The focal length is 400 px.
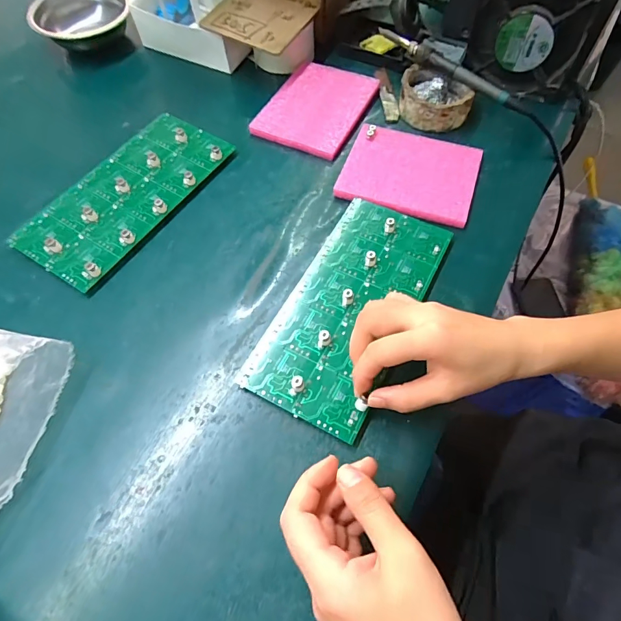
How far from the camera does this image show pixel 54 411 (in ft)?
1.045

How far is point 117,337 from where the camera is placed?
35.4 cm

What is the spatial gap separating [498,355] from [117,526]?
291 millimetres

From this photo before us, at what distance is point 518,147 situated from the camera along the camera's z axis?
0.463m

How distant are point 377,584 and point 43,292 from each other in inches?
14.47

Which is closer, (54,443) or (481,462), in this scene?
(54,443)

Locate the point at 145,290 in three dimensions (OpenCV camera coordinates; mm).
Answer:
(-154, -19, 380)

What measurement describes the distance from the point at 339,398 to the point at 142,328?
18.6 centimetres

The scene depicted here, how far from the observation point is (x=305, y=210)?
16.72 inches

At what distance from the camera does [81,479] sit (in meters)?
0.303

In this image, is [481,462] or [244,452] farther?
[481,462]

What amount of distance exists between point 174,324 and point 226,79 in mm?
377

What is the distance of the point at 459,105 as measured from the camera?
0.444m

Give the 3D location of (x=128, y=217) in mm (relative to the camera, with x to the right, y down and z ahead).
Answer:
(-184, -95, 416)

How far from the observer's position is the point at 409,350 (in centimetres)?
26.5

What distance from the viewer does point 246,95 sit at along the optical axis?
54.1cm

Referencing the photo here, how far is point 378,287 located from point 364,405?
116 millimetres

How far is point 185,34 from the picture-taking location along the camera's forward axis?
1.725 feet

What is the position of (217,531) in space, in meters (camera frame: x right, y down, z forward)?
(-0.066, 0.158, 0.286)

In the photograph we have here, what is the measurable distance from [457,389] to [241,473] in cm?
17.1

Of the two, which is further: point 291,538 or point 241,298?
point 241,298

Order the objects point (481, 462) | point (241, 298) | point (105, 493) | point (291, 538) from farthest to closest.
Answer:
1. point (481, 462)
2. point (241, 298)
3. point (105, 493)
4. point (291, 538)

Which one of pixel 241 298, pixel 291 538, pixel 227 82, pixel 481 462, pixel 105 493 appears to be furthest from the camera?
pixel 227 82
